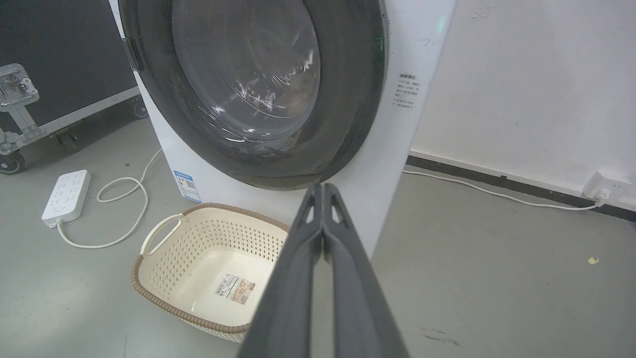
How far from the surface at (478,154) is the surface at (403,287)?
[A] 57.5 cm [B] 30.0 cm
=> [A] 57.5 cm
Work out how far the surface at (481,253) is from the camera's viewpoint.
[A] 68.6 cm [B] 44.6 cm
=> [A] 68.6 cm
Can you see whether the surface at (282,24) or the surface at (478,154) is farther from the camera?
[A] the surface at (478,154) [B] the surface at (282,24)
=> [A] the surface at (478,154)
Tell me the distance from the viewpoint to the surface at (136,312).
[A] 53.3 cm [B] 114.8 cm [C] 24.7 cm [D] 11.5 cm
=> [A] 53.3 cm
